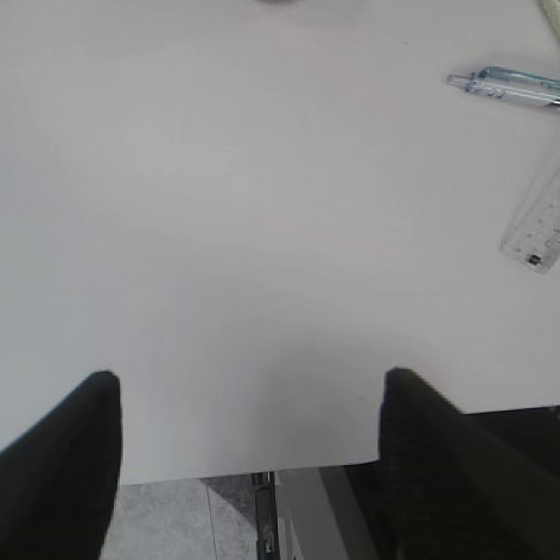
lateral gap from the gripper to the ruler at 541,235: right 17.0 cm
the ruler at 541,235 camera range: 33.9 cm
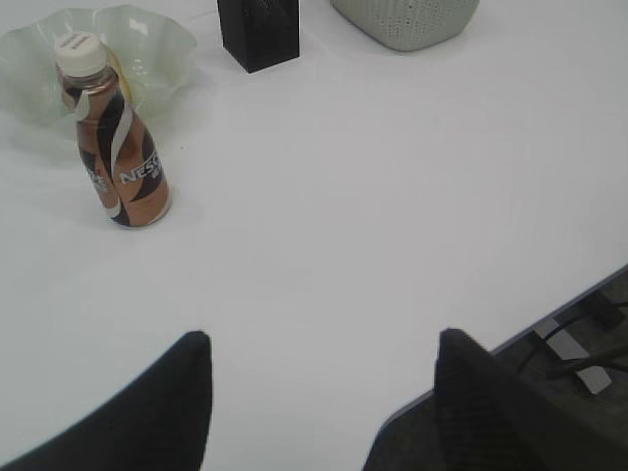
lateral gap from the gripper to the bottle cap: left 15.8 cm
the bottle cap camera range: 34.1 cm
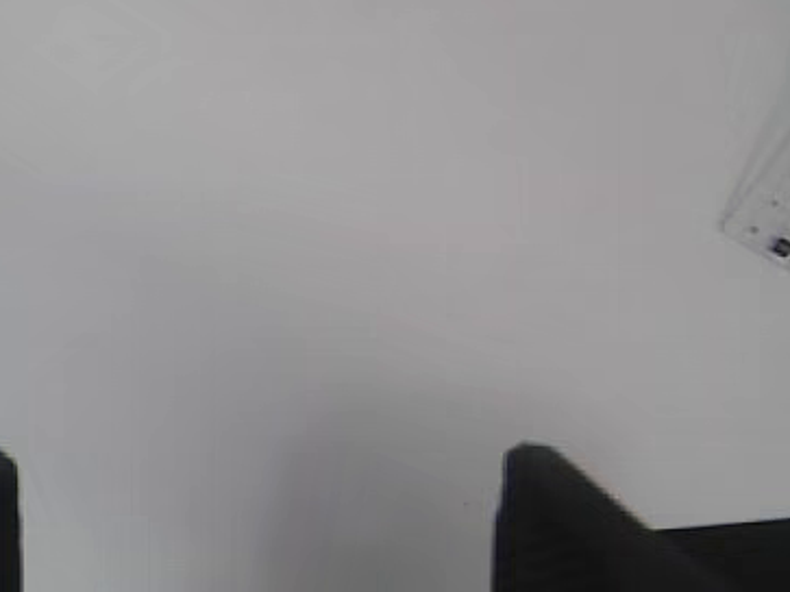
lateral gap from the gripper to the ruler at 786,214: right 16.8 cm
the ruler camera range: 33.9 cm
